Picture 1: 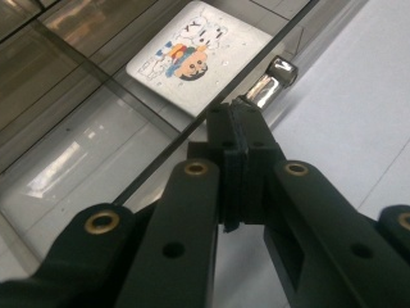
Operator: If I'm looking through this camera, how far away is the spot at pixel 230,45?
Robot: I'd estimate 0.133 m.
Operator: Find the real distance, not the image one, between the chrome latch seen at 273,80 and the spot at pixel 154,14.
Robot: Around 0.087 m.
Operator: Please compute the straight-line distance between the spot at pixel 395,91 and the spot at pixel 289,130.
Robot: About 0.051 m, straight-line.
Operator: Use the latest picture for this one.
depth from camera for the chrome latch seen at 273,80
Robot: That's 0.110 m.
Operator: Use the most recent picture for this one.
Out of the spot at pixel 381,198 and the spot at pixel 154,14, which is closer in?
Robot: The spot at pixel 381,198 is in front.
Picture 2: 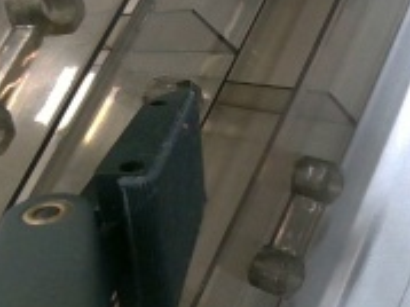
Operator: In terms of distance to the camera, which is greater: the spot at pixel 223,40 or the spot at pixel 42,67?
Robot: That's the spot at pixel 223,40.
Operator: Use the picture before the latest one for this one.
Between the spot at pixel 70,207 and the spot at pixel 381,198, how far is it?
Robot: My estimate is 0.124 m.
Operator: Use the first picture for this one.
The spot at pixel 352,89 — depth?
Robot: 0.124 m or so.
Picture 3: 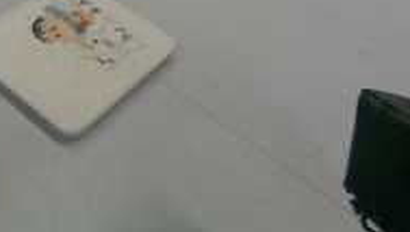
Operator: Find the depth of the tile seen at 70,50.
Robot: Looks like 0.163 m.
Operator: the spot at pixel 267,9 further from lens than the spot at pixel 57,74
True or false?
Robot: true
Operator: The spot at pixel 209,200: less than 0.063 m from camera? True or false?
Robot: false
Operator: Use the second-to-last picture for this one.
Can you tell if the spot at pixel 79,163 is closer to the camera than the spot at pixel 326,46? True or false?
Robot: true
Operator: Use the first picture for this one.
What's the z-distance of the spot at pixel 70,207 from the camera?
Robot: Approximately 0.118 m.
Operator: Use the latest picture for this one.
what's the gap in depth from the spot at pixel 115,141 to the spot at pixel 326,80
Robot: The spot at pixel 326,80 is 0.036 m farther back.
